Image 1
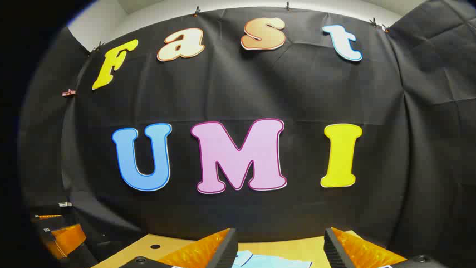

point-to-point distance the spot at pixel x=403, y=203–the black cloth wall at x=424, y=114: 0.496 meters
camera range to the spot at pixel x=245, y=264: 0.490 meters
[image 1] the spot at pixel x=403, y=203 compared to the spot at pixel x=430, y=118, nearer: the spot at pixel x=430, y=118
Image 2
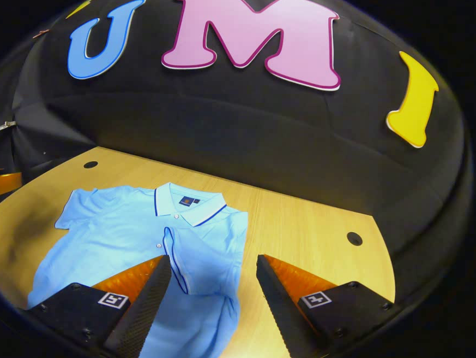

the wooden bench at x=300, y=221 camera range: 0.381 meters
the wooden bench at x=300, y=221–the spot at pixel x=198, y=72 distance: 0.425 meters
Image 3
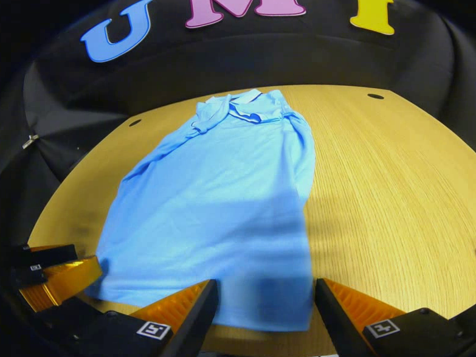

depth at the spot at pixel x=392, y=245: 0.130 meters
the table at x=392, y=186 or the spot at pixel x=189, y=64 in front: the table at x=392, y=186
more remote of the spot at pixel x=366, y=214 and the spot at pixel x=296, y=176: the spot at pixel x=296, y=176
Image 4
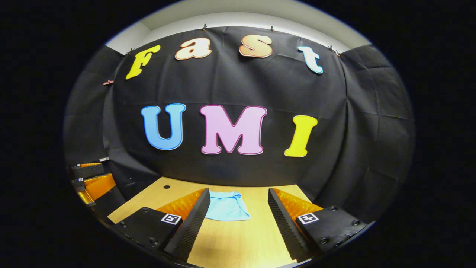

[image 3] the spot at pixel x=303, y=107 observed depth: 0.415 meters
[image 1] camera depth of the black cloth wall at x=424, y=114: 0.445 meters
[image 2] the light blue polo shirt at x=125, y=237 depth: 0.247 meters
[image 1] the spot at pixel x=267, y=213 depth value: 0.657 meters
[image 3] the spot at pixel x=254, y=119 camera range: 0.376 meters
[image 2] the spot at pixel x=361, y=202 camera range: 0.428 meters
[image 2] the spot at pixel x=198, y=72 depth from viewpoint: 0.280 meters
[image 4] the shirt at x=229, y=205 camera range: 0.572 meters
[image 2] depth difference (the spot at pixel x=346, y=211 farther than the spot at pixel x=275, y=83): 0.163 meters
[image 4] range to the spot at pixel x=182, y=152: 0.679 meters
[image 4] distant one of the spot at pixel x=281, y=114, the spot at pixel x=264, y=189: the spot at pixel x=264, y=189
